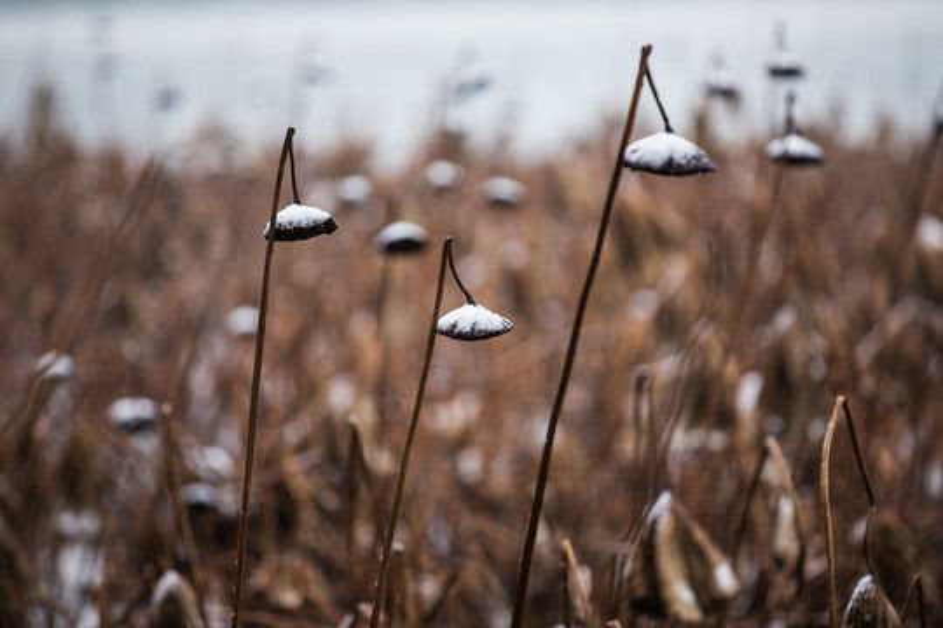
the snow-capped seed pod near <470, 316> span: 0.1m
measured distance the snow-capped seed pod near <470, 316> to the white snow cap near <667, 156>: 0.3m
